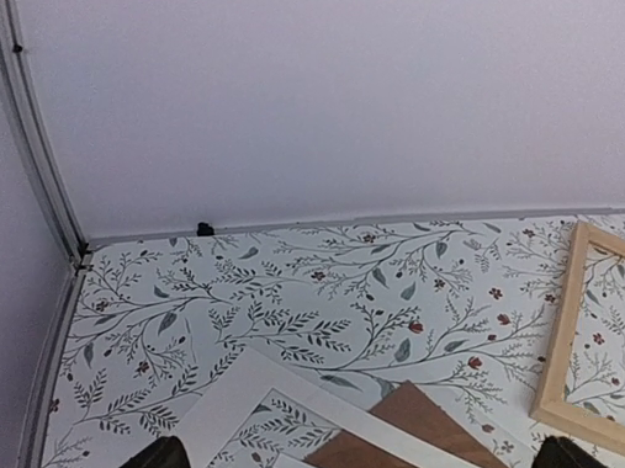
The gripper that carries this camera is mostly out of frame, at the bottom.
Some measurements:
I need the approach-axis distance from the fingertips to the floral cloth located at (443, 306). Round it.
0.33 meters

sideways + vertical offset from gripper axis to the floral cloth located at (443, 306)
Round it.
right 0.09 meters / down 0.17 meters

